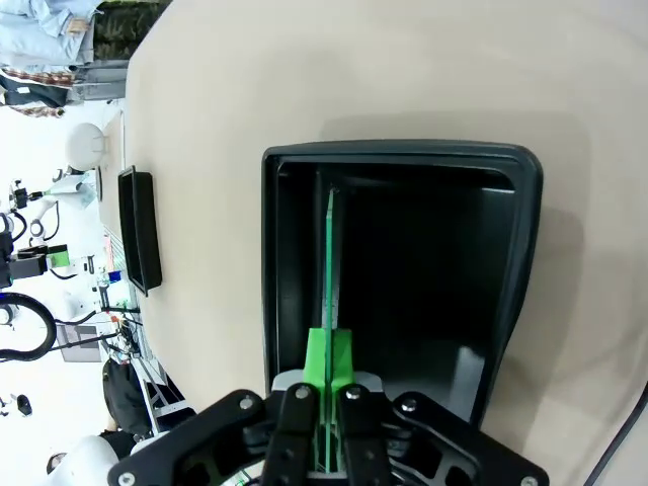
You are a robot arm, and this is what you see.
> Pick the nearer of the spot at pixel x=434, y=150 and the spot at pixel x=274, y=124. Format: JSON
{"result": "spot at pixel x=434, y=150"}
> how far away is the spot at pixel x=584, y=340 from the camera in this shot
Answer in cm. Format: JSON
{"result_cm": 10.4}
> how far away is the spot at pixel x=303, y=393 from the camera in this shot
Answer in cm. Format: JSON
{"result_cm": 10.5}
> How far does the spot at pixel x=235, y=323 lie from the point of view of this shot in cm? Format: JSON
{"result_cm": 31.8}
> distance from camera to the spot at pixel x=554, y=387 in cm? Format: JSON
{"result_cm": 11.4}
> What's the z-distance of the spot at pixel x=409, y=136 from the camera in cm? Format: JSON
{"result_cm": 15.0}
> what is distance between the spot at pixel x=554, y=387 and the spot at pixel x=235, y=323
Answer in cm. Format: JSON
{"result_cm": 26.5}
